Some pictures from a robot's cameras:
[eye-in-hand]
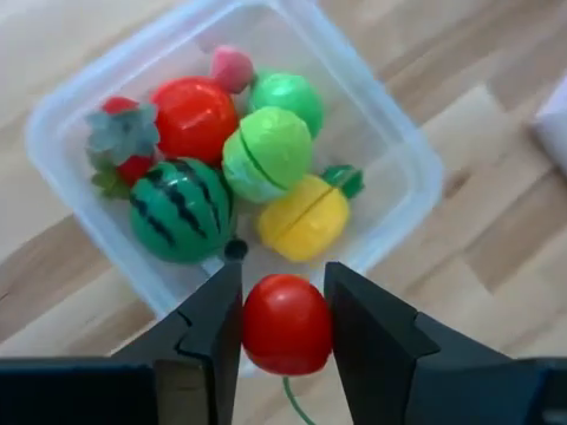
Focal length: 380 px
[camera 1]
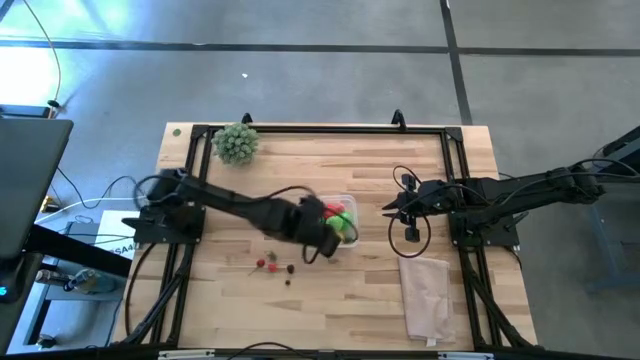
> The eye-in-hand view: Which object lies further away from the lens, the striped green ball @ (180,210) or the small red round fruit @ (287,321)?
striped green ball
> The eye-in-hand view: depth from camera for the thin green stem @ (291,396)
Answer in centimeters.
25.6
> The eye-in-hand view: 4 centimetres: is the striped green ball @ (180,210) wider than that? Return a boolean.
true
